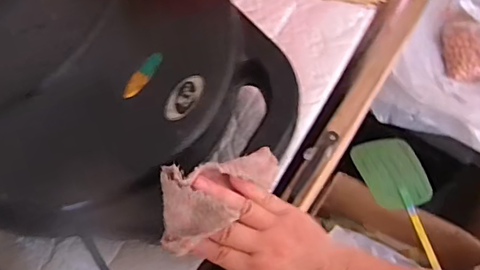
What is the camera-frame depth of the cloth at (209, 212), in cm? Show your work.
Edges: (160, 183), (275, 183)
Real size across the view ≈ 9.5 cm
Apparent size = 275 − 160 = 115 px
Focal length ≈ 470 px
Distance from the camera = focal length × real size / apparent size = 470 × 9.5 / 115 = 38.8 cm
